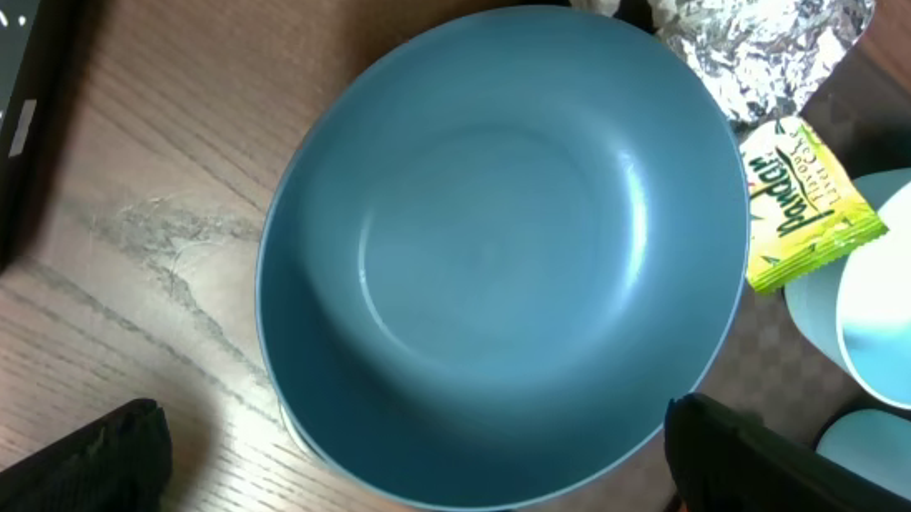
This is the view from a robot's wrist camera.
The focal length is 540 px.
**how far forward along the gripper's pointing direction is the yellow-green snack packet near (813, 218) relative to the finger tips
No need to be exact.**
The approach-axis offset between the TCP and the yellow-green snack packet near (813, 218) is 14 centimeters.

**The gripper needs to line up with the yellow-green snack packet near (813, 218); what side-to-side move does that take? No need to be exact.**
Centering the tool tip on the yellow-green snack packet near (813, 218) calls for a sideways translation of 17 centimeters right.

**Straight-line distance, gripper fingertips to the light-blue bowl near (506, 236)? No need to be exact.**
The distance from the fingertips to the light-blue bowl near (506, 236) is 17 centimeters.

